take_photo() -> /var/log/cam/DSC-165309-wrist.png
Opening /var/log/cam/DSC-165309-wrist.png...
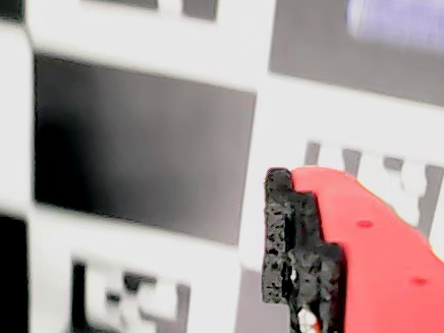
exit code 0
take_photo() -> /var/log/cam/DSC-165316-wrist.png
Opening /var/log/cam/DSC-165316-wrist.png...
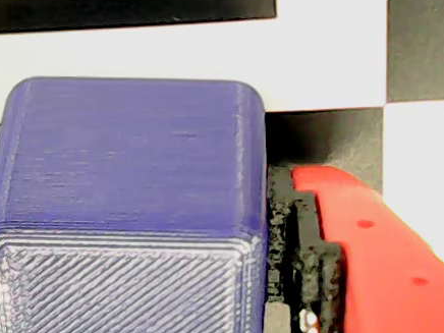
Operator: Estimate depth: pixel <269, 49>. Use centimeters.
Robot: 12.3 centimeters
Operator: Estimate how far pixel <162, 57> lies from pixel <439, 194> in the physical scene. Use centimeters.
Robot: 6.2 centimeters
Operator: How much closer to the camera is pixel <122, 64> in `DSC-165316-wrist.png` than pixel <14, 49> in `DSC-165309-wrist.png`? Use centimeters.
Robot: 2.2 centimeters
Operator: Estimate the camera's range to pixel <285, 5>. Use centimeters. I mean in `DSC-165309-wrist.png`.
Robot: 13.0 centimeters
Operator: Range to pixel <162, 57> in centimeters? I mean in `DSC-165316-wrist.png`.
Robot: 12.4 centimeters
